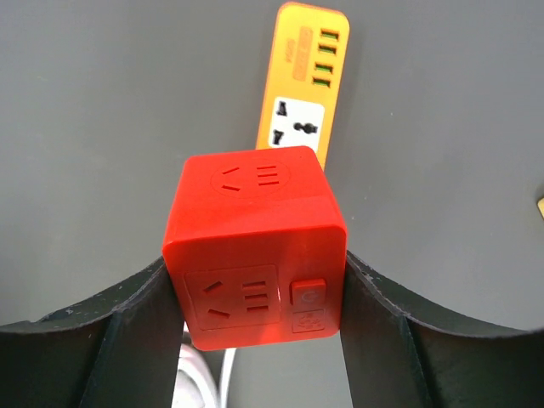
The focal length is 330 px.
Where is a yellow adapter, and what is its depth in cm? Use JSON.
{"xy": [310, 36], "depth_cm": 21.9}
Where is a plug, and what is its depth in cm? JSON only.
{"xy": [256, 235], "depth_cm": 10.0}
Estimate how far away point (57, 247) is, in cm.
25.8
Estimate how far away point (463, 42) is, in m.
0.259
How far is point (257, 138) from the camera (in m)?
0.257
